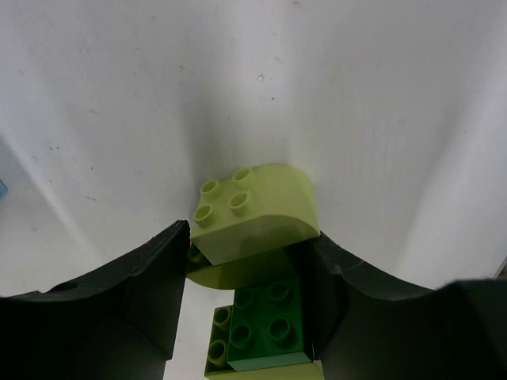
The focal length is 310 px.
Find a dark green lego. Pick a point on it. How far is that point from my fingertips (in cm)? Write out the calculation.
Where the fingertips would meet: at (243, 228), depth ≈ 14.9 cm
Dark green lego: at (266, 338), depth ≈ 11.2 cm
Forward = object depth - fingertip depth = 11.2 - 14.9 = -3.7 cm
Right of the fingertips ≈ 1.0 cm
Down from the fingertips ≈ 3.6 cm
Straight-line distance = sqrt(forward^2 + right^2 + down^2) = sqrt((-3.7)^2 + 1.0^2 + 3.6^2) = 5.3 cm
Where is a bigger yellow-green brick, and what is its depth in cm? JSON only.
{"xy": [261, 210], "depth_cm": 10.8}
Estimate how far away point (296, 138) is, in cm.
12.5
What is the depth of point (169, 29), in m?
0.10
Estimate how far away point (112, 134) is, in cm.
12.7
